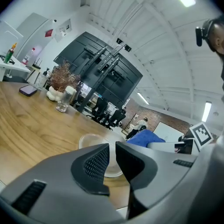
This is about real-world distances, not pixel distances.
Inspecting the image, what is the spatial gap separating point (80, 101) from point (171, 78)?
3426 mm

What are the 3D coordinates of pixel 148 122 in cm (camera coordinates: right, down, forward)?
(231.4, 67.9, 380.4)

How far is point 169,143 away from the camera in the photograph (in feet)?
0.40

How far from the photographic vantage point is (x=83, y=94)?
6.790ft

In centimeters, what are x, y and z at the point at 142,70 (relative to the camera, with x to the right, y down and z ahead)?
(117.4, -157.9, 213.9)

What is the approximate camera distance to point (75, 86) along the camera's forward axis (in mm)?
432

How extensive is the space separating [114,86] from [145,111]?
4238 millimetres

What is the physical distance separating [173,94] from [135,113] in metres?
2.74

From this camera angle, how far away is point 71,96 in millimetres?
359

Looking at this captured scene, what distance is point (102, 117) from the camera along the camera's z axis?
274.4cm

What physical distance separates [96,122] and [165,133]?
9.830 feet

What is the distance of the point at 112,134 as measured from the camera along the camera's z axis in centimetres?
60.2

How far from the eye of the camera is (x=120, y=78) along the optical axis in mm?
852

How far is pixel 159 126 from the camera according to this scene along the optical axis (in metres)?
2.61

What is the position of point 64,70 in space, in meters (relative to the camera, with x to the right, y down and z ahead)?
(-0.315, -0.276, 0.339)

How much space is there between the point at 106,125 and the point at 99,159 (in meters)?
3.01

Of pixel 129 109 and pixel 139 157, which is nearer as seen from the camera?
pixel 139 157

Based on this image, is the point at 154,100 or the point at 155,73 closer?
the point at 155,73

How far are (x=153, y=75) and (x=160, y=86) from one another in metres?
0.64

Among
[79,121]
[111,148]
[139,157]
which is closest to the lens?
[139,157]

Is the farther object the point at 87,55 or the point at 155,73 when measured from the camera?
the point at 155,73

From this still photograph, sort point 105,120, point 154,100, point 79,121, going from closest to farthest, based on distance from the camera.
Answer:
point 79,121, point 105,120, point 154,100

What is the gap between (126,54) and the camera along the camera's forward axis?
1.94m
